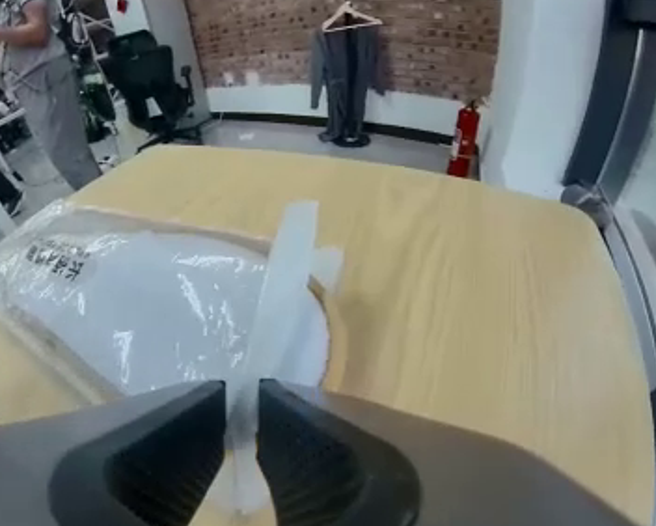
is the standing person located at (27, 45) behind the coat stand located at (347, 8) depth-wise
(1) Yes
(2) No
(2)
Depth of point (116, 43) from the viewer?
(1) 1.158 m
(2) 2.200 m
(1)
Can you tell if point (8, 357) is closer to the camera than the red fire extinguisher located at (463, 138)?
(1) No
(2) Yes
(2)
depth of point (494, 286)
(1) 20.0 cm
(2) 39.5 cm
(1)
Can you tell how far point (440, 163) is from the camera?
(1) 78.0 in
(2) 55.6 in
(1)
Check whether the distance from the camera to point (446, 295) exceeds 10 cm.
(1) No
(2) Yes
(2)
